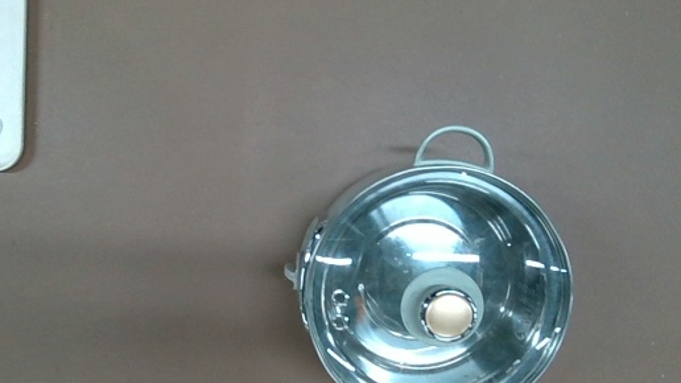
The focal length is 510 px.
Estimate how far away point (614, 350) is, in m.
0.60
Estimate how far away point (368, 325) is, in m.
0.55
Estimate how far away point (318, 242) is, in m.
0.47
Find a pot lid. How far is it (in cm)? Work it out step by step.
Position in the image: (437, 280)
Edges: (319, 355), (558, 235)
Size in pixels = sqrt((558 - 319)^2 + (355 - 235)^2) = 267 px
Actual size ≈ 23.9 cm
Distance = focal length * actual size / size in pixels = 510 * 23.9 / 267 = 45.7 cm
